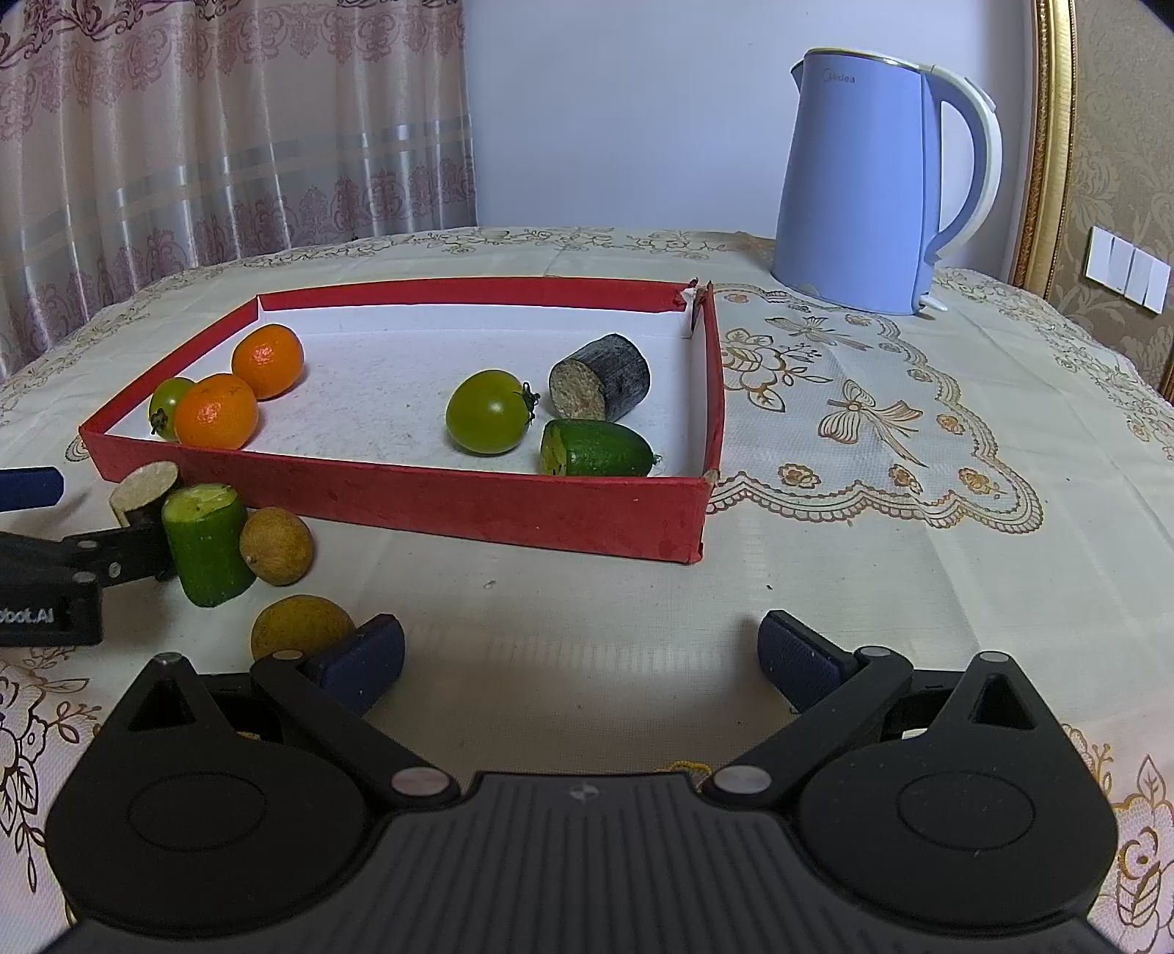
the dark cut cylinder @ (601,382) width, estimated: 0.045 m.
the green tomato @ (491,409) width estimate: 0.034 m.
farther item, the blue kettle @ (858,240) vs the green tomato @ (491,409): The blue kettle.
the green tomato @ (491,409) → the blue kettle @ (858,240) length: 0.355 m.
